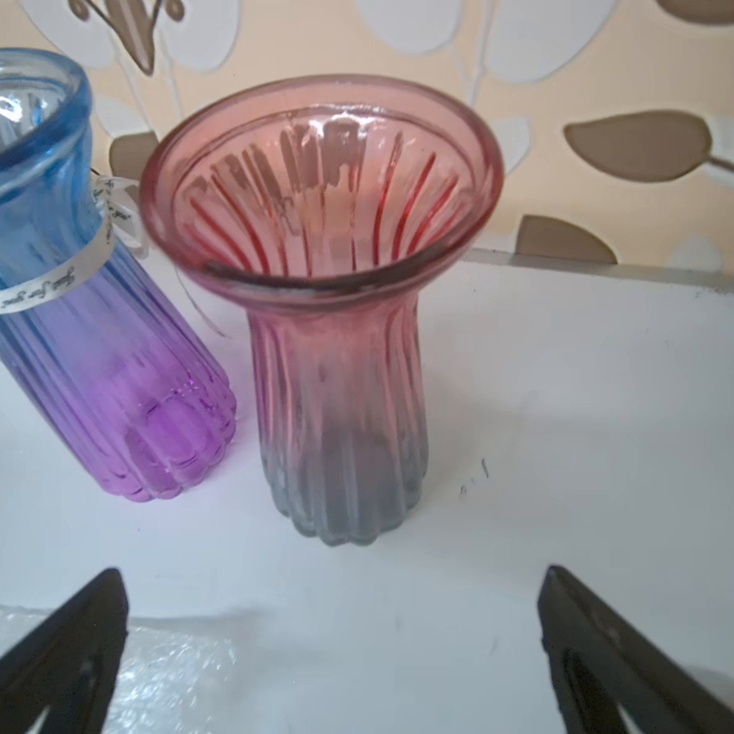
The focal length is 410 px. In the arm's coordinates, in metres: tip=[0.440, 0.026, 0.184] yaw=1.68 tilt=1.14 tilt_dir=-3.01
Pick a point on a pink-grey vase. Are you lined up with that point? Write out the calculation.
Pink-grey vase: pixel (339, 381)
Where the gripper would land if lowered straight down: (339, 666)
Offset right in the image ≈ 0.005 m
Offset up in the image ≈ 0.071 m
Image right, in the arm's axes = (cos(yaw), sin(yaw)) = (cos(1.68), sin(1.68)) = (-0.109, 0.994)
Image up, in the arm's axes = (-sin(yaw), cos(yaw)) = (-0.994, -0.109)
Move = offset right × image right + offset up × image up = 0.005 × (-0.109, 0.994) + 0.071 × (-0.994, -0.109) = (-0.071, -0.003) m
New position = tip + move = (0.440, 0.026) + (-0.071, -0.003) = (0.369, 0.023) m
Length of the move = √((-0.071)² + (-0.003)²) = 0.071 m
Lined up (within 0.02 m)? 0.071 ≥ 0.02, so no
